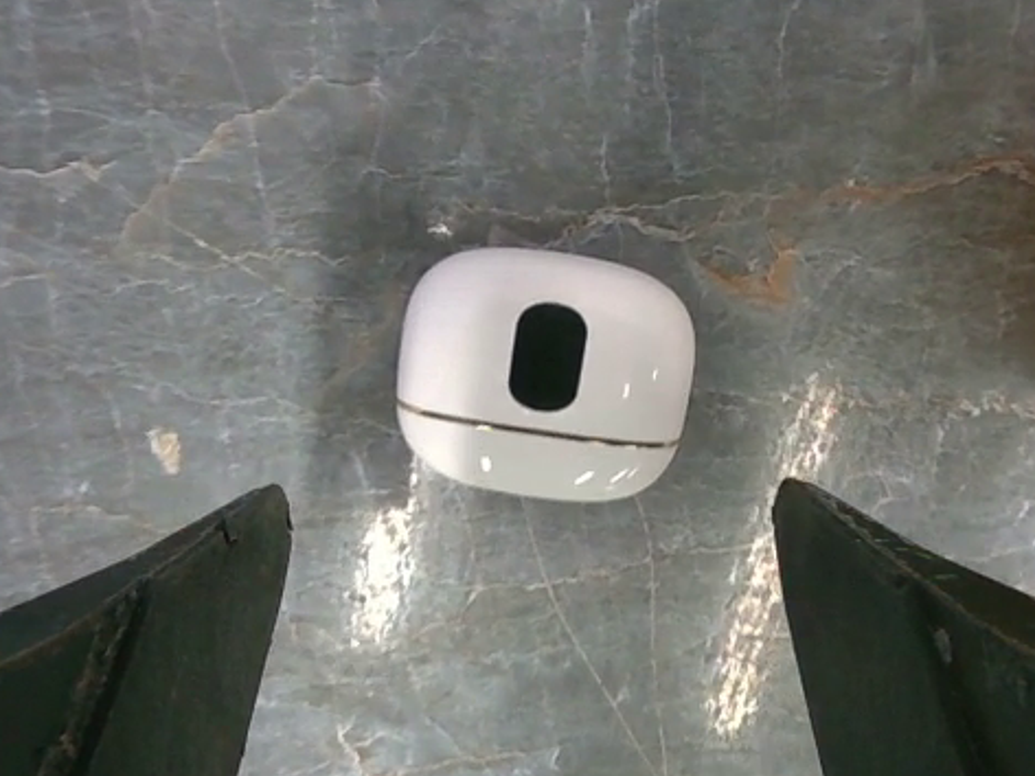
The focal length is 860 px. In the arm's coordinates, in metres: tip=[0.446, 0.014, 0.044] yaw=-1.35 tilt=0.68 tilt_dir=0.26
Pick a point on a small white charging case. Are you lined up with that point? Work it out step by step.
Small white charging case: pixel (544, 369)
Where the gripper would land if lowered straight down: (533, 489)
Error right in the image ≈ 0.002 m
Error up in the image ≈ 0.023 m
Image right, in the arm's axes = (cos(yaw), sin(yaw)) = (cos(-1.35), sin(-1.35)) = (0.219, -0.976)
Image up, in the arm's axes = (-sin(yaw), cos(yaw)) = (0.976, 0.219)
Move = error right · image right + error up · image up = 0.002 · (0.219, -0.976) + 0.023 · (0.976, 0.219) = (0.023, 0.003) m
New position = tip + move = (0.446, 0.014) + (0.023, 0.003) = (0.469, 0.017) m
Distance to move = √(0.023² + 0.003²) = 0.023 m
Lined up (within 0.02 m)? 0.023 ≥ 0.02, so no
